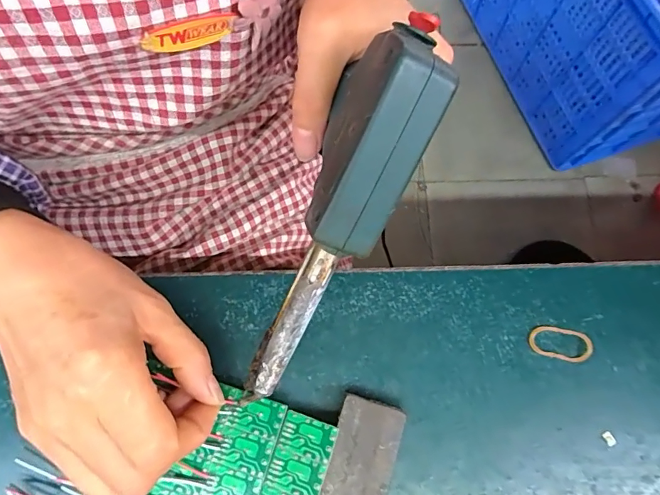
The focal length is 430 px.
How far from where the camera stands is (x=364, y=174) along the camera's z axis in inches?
6.33

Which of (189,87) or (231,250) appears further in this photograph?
(231,250)

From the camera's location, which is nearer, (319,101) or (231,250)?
(319,101)

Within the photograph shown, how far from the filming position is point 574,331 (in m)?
0.25

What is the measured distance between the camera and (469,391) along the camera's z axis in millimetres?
245

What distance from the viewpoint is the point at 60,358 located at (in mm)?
166

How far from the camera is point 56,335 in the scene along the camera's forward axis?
0.17 m

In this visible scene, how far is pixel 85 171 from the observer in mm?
311

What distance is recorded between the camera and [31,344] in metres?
0.17

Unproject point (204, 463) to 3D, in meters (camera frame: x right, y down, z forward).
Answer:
(-0.065, 0.113, 0.223)

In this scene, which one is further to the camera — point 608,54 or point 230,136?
point 608,54

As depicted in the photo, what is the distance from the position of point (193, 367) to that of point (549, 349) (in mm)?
201

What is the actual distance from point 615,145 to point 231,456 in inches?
45.15

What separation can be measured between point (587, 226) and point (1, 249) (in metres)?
1.10

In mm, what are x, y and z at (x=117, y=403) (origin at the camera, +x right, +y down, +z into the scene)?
(-83, 61, 167)

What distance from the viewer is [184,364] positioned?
20.9cm

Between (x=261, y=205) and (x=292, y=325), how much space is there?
160 mm

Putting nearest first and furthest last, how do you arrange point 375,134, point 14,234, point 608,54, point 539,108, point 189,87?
point 375,134 → point 14,234 → point 189,87 → point 608,54 → point 539,108

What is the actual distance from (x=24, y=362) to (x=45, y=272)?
38mm

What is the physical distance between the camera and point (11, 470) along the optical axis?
0.748 feet

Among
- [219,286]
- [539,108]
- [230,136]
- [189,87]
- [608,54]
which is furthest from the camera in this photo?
[539,108]

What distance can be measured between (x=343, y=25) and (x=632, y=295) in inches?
9.19

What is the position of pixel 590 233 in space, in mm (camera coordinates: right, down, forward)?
(597, -32, 978)
